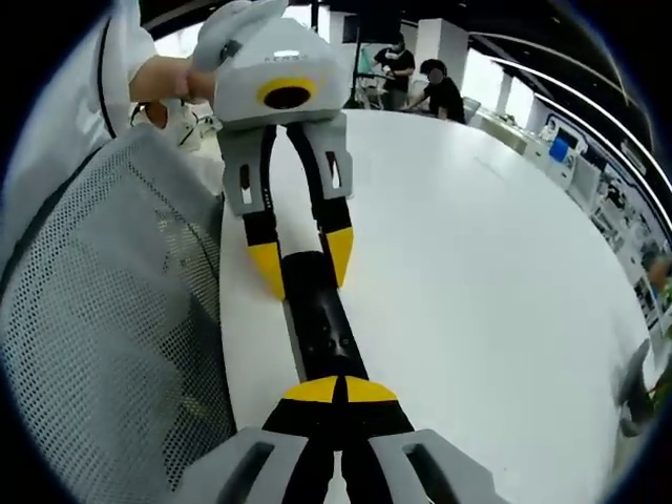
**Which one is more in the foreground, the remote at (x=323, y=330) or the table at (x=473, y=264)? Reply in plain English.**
Of the remote at (x=323, y=330) and the table at (x=473, y=264), the shallower in depth is the remote.

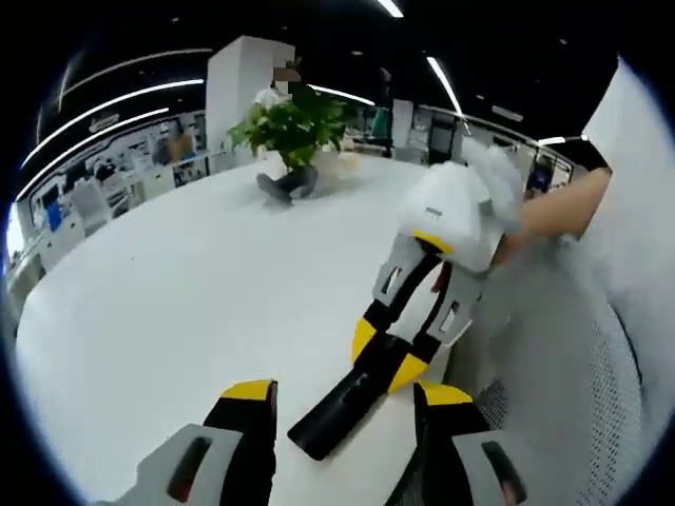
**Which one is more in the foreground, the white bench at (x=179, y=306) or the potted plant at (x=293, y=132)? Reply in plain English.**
Of the white bench at (x=179, y=306) and the potted plant at (x=293, y=132), the shallower in depth is the white bench.

